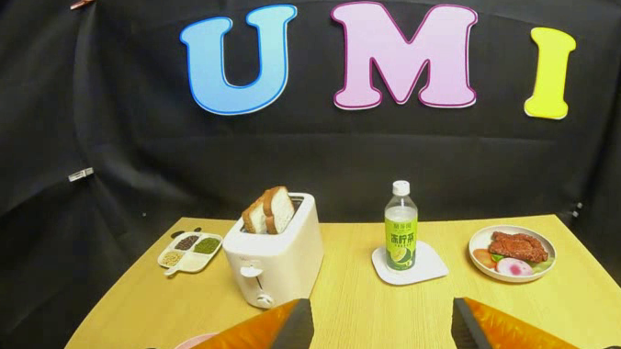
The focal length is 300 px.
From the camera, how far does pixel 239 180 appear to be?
87.7cm

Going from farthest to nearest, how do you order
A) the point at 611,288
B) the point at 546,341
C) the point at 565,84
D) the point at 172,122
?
the point at 172,122 → the point at 565,84 → the point at 611,288 → the point at 546,341

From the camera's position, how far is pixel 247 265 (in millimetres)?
454

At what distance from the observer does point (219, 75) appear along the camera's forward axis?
0.76 meters

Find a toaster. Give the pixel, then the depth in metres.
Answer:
[276, 262], 0.446 metres

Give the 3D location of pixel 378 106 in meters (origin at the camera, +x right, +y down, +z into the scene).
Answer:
(0.164, -0.194, 0.718)

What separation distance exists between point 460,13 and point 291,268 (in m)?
0.75

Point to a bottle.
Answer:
(400, 225)

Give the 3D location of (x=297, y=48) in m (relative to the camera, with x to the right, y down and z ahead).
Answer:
(-0.050, -0.358, 0.695)

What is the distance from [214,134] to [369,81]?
1.501 ft

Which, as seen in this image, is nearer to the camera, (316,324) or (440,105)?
(316,324)

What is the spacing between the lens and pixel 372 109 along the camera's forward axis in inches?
28.49

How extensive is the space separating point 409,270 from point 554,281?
0.30 metres

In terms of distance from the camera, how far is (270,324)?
119 mm

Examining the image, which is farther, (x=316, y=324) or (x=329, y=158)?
(x=329, y=158)

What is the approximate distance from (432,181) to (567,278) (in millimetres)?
462

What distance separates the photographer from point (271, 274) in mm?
453

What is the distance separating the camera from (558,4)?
1.598 ft

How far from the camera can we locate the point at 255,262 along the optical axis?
1.471ft
